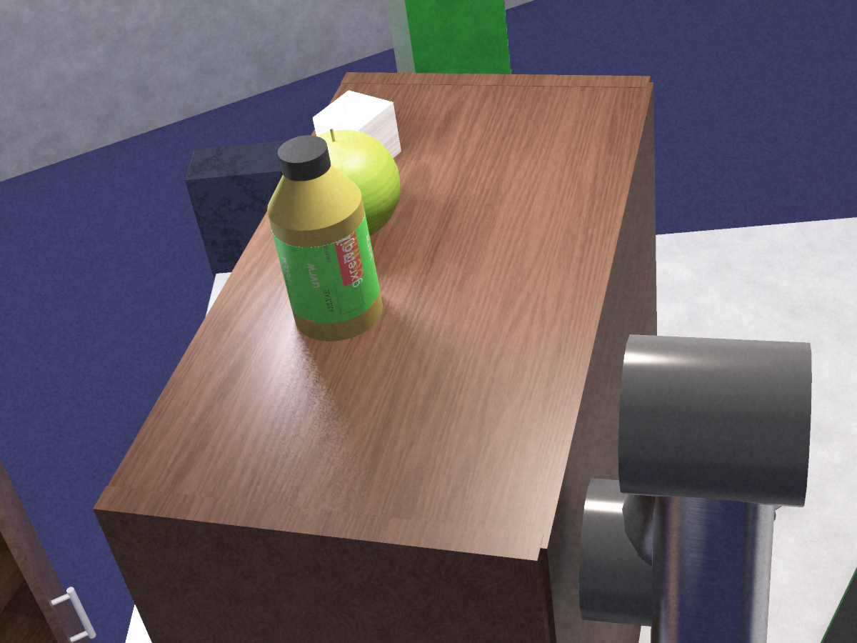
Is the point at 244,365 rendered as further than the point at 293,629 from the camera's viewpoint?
Yes

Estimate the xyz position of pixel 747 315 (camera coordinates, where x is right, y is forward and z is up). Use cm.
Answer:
(38.7, 153.6, 0.7)

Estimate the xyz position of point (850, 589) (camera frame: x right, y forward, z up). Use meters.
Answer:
(0.401, 1.205, -0.255)

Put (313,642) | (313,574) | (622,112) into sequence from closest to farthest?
(313,574) → (313,642) → (622,112)

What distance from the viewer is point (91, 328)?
3155 millimetres

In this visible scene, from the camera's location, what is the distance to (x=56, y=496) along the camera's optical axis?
2.717 metres

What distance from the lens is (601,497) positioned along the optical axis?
688mm

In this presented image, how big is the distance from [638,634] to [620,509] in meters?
0.559

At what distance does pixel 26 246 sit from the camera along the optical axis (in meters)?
3.472

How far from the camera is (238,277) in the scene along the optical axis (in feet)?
2.882

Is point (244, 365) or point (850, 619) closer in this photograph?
point (244, 365)

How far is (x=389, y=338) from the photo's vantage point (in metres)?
0.808

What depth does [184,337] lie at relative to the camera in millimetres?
3079

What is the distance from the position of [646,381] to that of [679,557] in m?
0.099

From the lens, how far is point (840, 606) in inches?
46.92

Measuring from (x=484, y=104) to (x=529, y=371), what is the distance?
0.322m

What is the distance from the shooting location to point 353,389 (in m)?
0.775

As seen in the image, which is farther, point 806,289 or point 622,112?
point 806,289

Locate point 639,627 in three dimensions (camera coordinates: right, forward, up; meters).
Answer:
(0.200, 1.197, -0.289)

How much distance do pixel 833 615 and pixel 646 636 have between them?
17.5cm

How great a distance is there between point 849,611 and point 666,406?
70.5cm

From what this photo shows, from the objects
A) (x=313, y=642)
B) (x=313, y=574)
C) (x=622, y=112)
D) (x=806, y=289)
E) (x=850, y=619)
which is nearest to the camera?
(x=313, y=574)

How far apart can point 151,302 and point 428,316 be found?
2.486 metres
